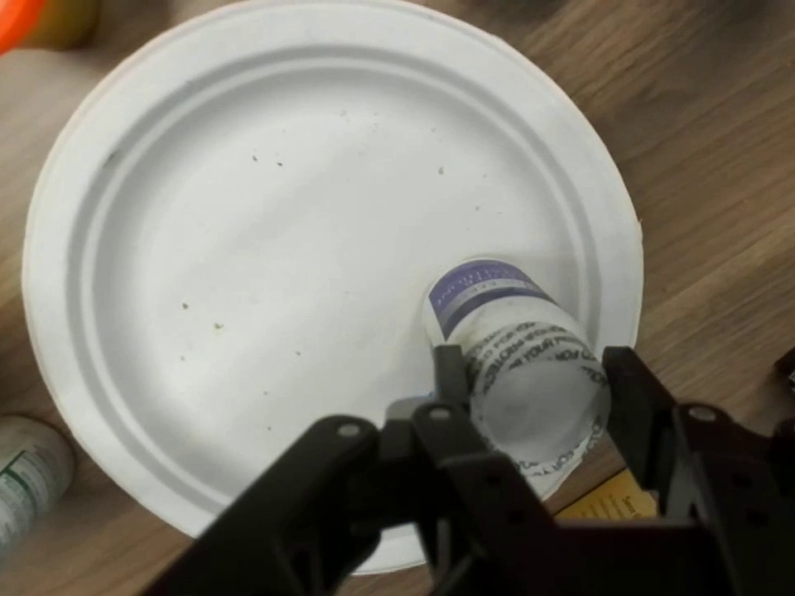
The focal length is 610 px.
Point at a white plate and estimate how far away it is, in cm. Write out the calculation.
Position in the image: (328, 146)
Edge pixels: (34, 348), (576, 109)
Size in pixels = √((576 − 34)² + (348 − 109)²) = 592 px
True size ≈ 20.4 cm
Distance = focal length × true size / size in pixels = 610 × 20.4 / 592 = 21.0 cm
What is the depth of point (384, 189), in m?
0.22
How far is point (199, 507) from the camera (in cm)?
24.3
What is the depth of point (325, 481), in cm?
10.3
